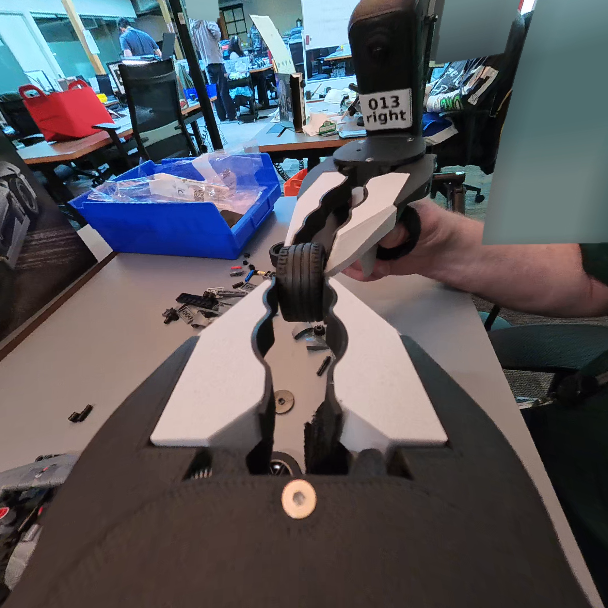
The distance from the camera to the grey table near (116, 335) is 353 mm.
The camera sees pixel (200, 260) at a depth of 463 mm.
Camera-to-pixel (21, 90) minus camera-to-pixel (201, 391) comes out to 1747 mm.
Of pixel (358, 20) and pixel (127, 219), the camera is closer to pixel (358, 20).
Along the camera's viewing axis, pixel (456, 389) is 75 mm out.
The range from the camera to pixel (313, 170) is 231 mm.
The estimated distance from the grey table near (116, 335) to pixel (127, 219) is 202 mm.
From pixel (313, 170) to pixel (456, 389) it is 209 mm.
